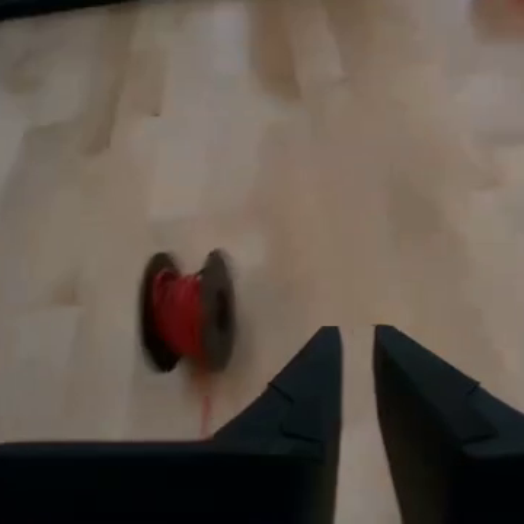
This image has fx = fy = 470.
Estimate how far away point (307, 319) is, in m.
0.29
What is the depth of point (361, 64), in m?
0.45
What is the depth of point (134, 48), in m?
0.50
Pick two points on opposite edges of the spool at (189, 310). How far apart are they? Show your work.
Physical size ≈ 5.5 cm
Edges: (139, 312), (234, 310)
Apparent size = √((234 − 139)² + (312 − 310)²) = 95 px
